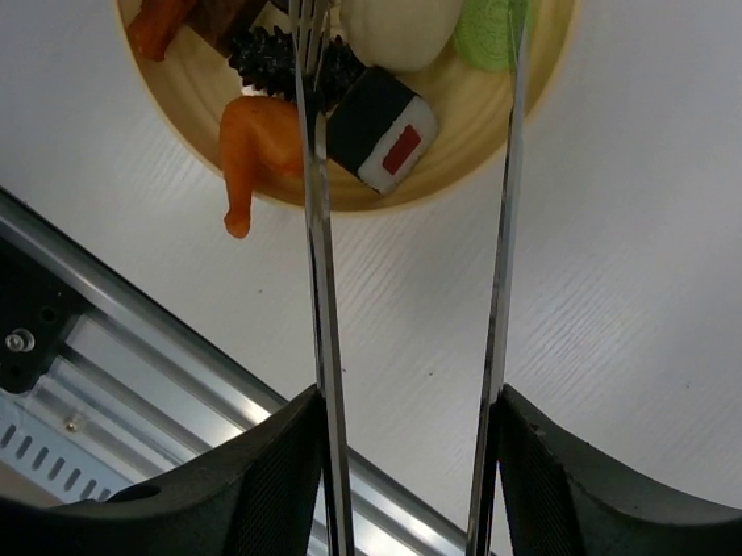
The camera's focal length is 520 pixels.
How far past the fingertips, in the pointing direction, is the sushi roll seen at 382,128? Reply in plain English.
It's 0.109 meters.

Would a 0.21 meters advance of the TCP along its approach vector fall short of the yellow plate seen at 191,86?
no

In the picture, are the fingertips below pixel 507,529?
No.

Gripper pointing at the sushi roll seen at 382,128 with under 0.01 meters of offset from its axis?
no

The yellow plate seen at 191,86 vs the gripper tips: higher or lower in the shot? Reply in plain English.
In the shot, the yellow plate seen at 191,86 appears higher than the gripper tips.

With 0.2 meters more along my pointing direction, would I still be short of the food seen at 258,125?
no

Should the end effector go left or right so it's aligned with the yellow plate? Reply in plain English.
Hmm, left.

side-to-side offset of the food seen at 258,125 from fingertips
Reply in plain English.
About 0.066 meters left.

